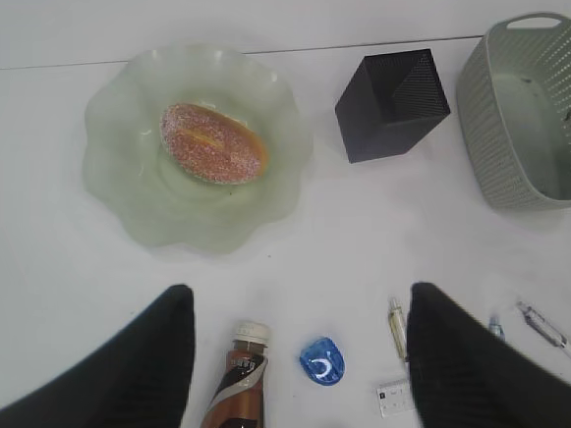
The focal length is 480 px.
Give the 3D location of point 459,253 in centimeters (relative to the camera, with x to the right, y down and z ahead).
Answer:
(19.3, 4.4, 53.8)

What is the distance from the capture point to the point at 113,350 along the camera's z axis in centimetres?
8.8

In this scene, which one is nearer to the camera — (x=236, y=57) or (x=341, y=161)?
(x=236, y=57)

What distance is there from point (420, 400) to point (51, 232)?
0.447 m

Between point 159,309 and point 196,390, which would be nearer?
point 159,309

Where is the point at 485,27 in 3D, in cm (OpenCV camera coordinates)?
(26.1, -24.3, 62.2)

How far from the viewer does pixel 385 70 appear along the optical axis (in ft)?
1.588

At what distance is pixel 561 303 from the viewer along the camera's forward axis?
0.541 m

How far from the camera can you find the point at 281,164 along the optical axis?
19.53 inches

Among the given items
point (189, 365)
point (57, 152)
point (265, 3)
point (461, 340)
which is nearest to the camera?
point (461, 340)

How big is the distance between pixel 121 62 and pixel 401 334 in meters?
0.417

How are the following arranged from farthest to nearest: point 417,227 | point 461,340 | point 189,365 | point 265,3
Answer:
point 265,3 → point 417,227 → point 189,365 → point 461,340

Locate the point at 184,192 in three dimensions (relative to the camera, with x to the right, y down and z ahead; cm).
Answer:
(-10.5, -2.2, 50.4)

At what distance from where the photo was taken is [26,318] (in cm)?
45.6

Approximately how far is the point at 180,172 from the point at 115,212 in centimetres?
8.9

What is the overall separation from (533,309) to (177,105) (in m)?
0.434

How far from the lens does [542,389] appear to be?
7.5 centimetres

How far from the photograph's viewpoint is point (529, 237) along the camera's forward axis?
1.825 ft

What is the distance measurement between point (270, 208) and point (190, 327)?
364 mm

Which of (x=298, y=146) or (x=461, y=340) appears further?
(x=298, y=146)

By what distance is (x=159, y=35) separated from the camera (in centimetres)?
54.7

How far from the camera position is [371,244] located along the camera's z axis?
0.525 meters

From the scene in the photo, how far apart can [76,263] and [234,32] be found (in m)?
0.309
